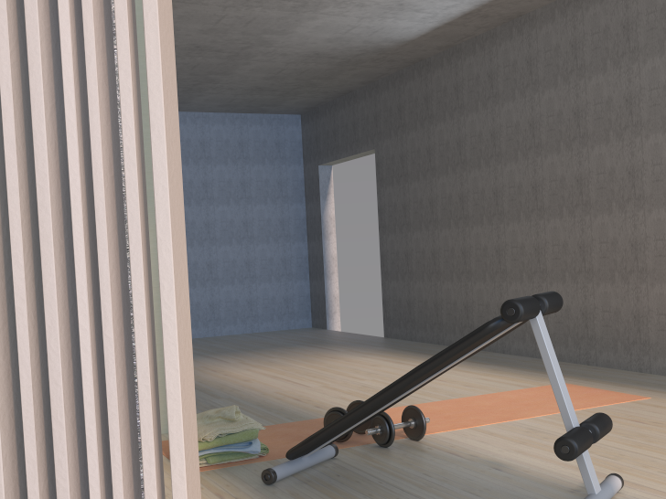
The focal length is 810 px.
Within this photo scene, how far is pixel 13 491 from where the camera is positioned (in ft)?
2.54

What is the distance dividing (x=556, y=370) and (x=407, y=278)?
5.53m

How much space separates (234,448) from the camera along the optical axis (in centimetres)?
362

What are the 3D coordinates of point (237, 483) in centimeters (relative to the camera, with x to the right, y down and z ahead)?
(-40, 97, 333)

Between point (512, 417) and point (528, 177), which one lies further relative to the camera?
point (528, 177)

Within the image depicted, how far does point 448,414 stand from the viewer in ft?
14.9

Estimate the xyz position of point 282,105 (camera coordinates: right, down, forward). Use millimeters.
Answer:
(-616, -1736, 9877)

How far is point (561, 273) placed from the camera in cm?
635

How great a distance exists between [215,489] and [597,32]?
4.38 meters

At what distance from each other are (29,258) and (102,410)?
17cm

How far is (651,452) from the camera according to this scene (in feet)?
11.5

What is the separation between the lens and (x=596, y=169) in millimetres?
5981

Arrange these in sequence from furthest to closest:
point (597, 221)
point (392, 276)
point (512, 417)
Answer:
point (392, 276) → point (597, 221) → point (512, 417)

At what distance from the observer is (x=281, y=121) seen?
10460 millimetres

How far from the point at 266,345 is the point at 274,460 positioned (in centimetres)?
502

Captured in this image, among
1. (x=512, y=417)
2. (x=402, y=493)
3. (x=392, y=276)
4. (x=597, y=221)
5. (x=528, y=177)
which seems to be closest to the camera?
(x=402, y=493)

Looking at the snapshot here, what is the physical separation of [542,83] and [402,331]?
10.2ft

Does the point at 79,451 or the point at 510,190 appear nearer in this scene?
the point at 79,451

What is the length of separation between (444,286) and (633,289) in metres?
2.33

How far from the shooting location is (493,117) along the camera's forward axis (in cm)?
703

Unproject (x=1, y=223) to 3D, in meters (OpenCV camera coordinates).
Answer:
(-0.33, -0.03, 0.79)

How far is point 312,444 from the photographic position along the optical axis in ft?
10.6

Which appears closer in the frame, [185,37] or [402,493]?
[402,493]
